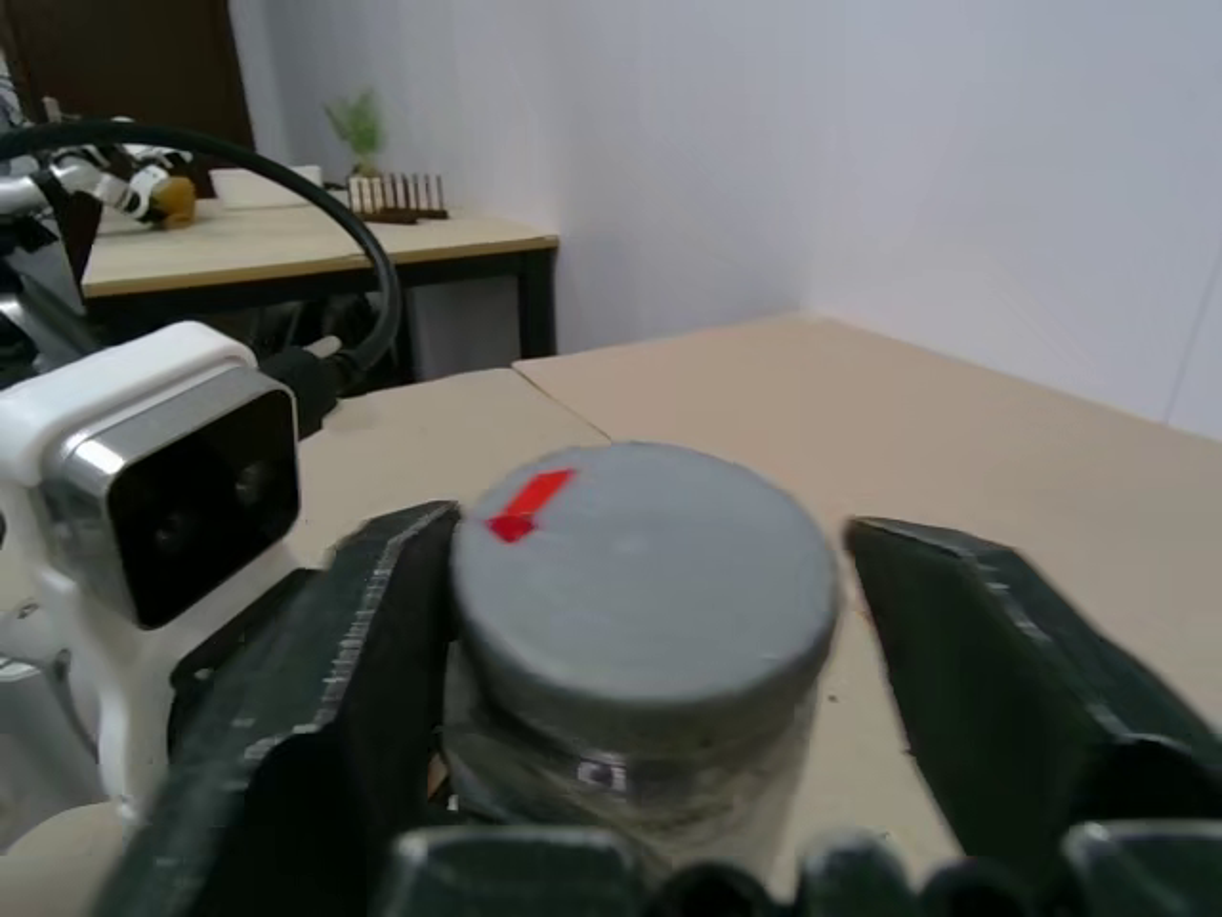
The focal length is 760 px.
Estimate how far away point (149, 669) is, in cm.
14.5
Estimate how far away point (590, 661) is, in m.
0.074
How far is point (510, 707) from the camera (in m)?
0.079
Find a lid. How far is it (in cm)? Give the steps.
Position in the image: (642, 564)
Endpoints: (459, 598), (837, 598)
Apparent size = 837 − 459 = 378 px
Physical size ≈ 4.2 cm
Distance from the camera = focal length × physical size ÷ apparent size = 760 × 4.2 ÷ 378 = 8.4 cm
